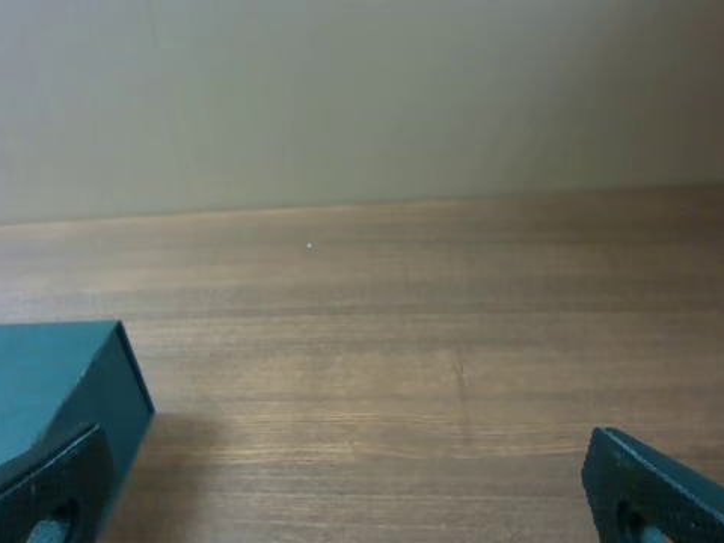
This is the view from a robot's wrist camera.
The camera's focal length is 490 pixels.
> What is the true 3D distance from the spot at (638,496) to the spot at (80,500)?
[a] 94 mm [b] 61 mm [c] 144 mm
[a] 94 mm
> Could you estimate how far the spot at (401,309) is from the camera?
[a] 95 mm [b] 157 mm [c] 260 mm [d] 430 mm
[d] 430 mm
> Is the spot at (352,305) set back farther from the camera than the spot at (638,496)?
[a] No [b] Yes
[b] Yes
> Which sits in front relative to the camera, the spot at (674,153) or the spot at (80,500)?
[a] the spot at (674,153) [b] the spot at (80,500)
[b] the spot at (80,500)
